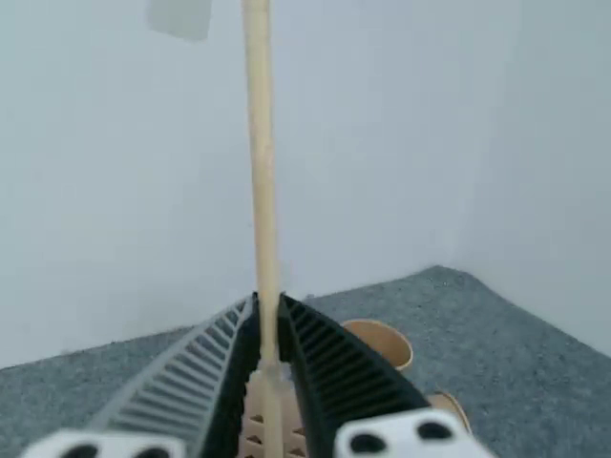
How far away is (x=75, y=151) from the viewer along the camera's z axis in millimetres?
429

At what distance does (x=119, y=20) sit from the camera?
1.355 feet

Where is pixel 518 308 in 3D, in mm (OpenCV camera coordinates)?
(345, 126, 694)

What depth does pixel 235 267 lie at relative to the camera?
0.572 m

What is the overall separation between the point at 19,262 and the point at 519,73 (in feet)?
2.332

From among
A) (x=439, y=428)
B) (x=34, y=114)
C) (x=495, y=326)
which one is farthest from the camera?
(x=495, y=326)

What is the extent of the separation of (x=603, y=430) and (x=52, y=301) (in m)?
0.605

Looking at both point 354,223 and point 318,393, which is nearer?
point 318,393

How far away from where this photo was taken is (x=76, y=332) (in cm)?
49.6

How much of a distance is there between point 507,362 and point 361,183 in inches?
11.98

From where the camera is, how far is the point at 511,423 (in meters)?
0.452

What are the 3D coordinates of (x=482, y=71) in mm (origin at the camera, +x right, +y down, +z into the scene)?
(275, -244, 666)

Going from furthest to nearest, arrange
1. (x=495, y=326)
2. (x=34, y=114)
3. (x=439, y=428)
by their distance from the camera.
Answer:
(x=495, y=326) → (x=34, y=114) → (x=439, y=428)

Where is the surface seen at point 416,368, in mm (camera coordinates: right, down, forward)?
(137, 169, 525)

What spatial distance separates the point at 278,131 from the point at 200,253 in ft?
0.589

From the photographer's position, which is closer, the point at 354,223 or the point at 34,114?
the point at 34,114

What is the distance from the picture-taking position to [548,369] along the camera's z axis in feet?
1.802

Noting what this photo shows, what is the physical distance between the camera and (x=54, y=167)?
420 mm

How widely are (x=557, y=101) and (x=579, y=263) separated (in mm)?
233

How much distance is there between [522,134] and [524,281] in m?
0.230

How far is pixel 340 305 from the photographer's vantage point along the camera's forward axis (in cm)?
64.9

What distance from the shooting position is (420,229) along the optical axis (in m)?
0.732

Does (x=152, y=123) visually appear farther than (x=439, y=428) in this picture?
Yes
